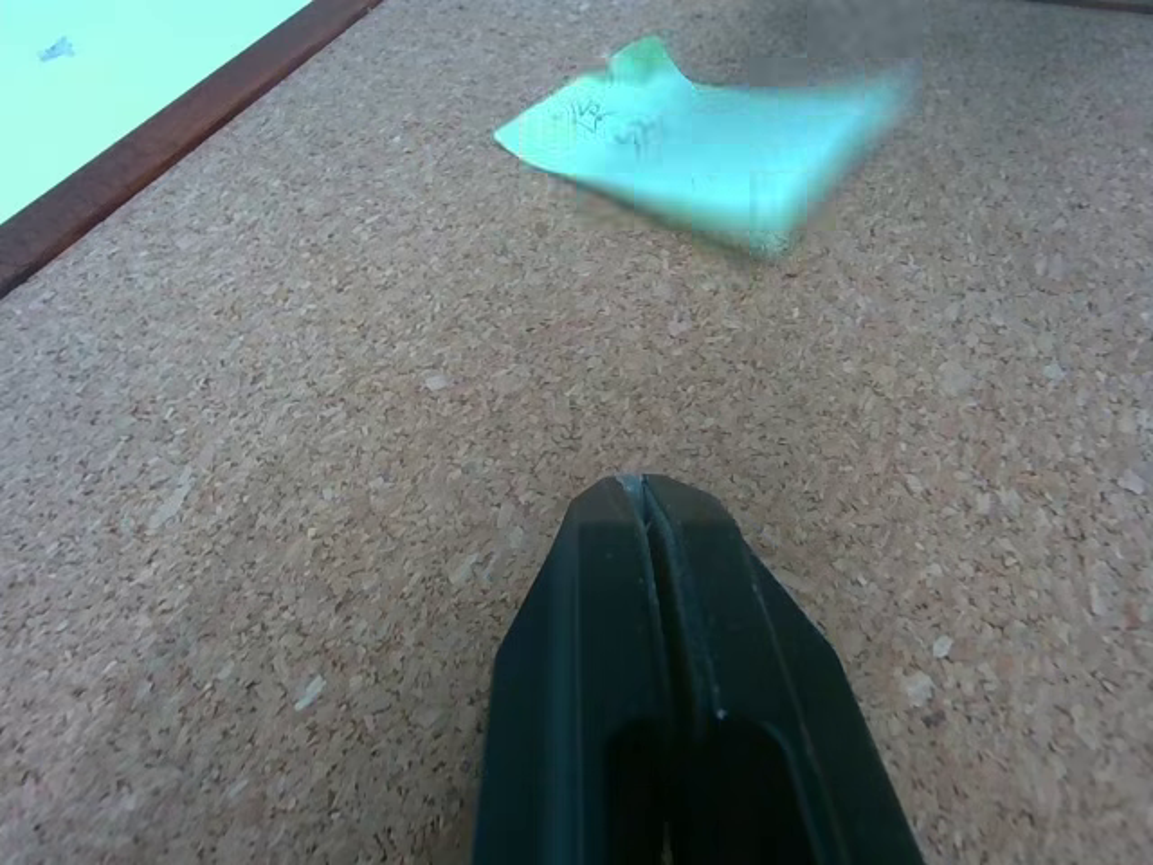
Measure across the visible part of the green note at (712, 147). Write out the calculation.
True size ≈ 7.9 cm
Opposite edges: (506, 124), (852, 163)
Apparent size = sqrt((852 - 506)^2 + (163 - 124)^2) = 348 px
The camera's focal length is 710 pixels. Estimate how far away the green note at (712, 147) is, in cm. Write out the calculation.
Distance = focal length * true size / apparent size = 710 * 7.9 / 348 = 16.1 cm
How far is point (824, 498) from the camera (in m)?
0.103
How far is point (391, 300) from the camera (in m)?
0.134
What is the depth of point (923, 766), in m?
0.082
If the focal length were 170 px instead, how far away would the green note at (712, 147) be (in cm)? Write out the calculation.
Distance = focal length * true size / apparent size = 170 * 7.9 / 348 = 3.9 cm
